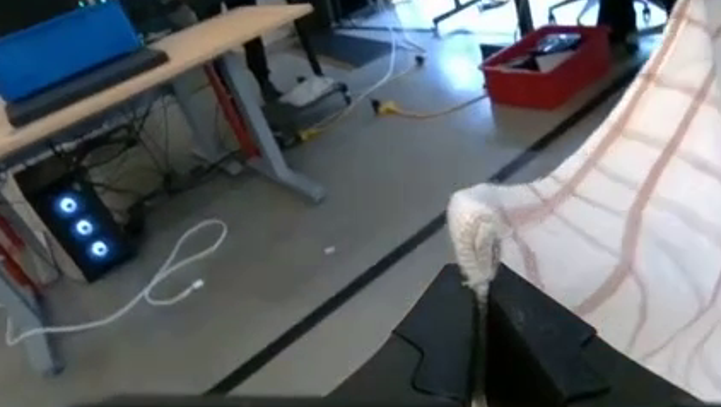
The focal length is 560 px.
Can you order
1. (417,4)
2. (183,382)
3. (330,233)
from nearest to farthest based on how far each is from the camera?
(183,382) < (330,233) < (417,4)

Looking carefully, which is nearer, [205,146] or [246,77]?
[246,77]

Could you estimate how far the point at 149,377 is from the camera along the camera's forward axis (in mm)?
1952

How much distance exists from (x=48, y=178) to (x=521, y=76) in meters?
2.280

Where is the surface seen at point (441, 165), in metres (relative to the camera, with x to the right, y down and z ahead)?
(0.383, -0.179, 2.563)

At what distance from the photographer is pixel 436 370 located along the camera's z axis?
0.064 metres

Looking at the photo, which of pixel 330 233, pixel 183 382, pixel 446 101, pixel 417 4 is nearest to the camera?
pixel 183 382

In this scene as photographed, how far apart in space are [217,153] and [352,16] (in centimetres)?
234.3

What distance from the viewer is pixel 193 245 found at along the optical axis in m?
2.671

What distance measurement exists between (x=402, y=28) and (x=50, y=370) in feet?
11.612

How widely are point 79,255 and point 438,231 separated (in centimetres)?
169.7

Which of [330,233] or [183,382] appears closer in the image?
[183,382]

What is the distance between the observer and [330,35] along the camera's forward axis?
16.844 ft

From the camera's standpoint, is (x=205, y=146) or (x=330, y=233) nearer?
(x=330, y=233)

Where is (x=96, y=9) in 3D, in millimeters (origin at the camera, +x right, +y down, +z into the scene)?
(-1079, -798, 2349)

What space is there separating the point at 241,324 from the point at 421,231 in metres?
0.746

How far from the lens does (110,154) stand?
382.0 cm

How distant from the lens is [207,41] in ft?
7.702

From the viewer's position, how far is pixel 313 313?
1951 millimetres

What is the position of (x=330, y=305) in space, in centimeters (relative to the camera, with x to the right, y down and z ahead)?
(-10.0, 35.5, 195.8)

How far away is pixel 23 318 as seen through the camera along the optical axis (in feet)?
7.762

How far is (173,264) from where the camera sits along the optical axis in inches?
101.80

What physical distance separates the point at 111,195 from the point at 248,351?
1.955 metres
